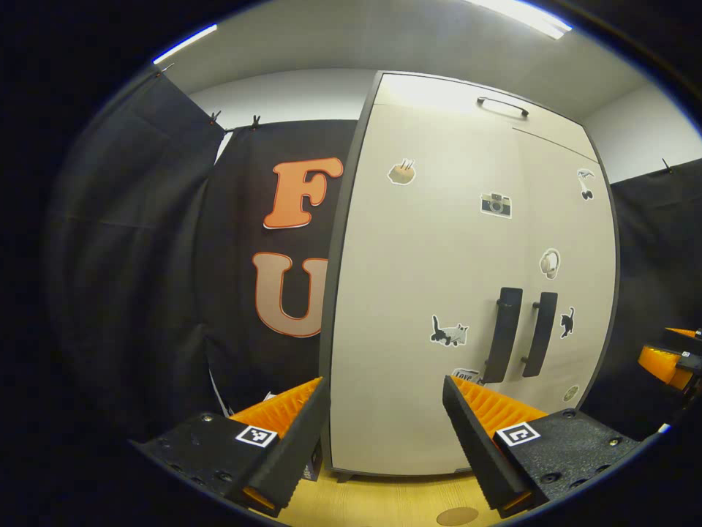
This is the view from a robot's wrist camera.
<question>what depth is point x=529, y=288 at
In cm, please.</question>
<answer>24.2 centimeters</answer>
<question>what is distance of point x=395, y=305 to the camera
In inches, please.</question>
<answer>10.7 inches</answer>
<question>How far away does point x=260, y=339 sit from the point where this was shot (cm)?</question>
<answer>75.2 centimeters</answer>
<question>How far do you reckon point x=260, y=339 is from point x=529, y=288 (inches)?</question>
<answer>31.7 inches</answer>
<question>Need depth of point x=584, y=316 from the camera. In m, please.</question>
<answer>0.216 meters</answer>
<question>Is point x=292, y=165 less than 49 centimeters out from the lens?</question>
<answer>no</answer>
